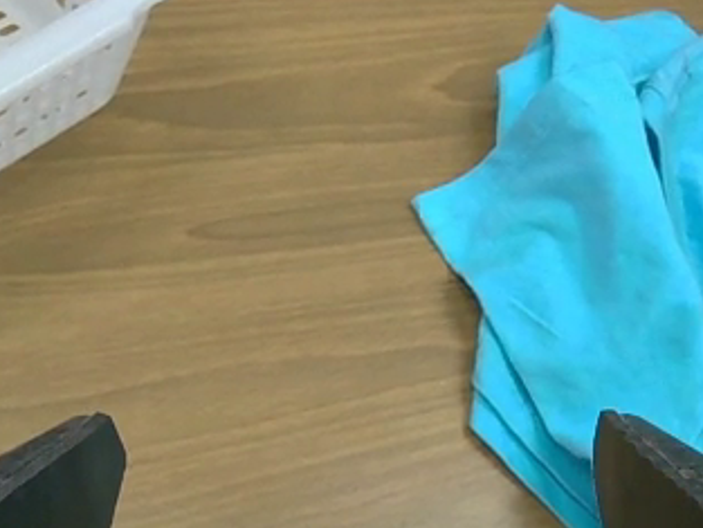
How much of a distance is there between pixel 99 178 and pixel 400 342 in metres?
0.15

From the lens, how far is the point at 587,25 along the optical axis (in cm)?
44.2

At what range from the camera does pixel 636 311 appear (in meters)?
0.36

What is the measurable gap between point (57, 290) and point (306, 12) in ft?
0.67

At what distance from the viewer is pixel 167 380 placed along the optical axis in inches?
14.17

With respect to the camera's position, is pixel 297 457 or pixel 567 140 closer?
pixel 297 457

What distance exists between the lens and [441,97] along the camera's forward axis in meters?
0.47

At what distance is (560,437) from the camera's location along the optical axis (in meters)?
0.36

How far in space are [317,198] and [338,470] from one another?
0.432ft

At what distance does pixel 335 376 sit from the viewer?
0.38 metres

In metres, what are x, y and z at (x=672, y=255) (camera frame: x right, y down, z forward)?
(0.133, -0.004, 0.359)

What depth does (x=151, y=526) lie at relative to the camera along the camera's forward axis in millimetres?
330

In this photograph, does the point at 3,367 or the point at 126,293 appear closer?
the point at 3,367

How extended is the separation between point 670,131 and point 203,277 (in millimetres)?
224

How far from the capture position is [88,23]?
0.31 m

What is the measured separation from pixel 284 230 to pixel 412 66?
0.416 feet

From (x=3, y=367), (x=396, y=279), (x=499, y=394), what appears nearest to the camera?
(x=3, y=367)

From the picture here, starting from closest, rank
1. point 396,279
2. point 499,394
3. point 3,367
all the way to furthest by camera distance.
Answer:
point 3,367
point 499,394
point 396,279

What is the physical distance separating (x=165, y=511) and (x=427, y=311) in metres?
0.14

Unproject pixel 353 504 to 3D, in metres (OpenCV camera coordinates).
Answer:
(0.001, 0.097, 0.348)

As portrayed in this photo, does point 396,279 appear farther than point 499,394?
Yes

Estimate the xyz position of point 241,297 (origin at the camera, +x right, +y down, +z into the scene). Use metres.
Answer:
(-0.048, 0.015, 0.385)

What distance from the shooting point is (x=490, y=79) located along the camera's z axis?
478mm
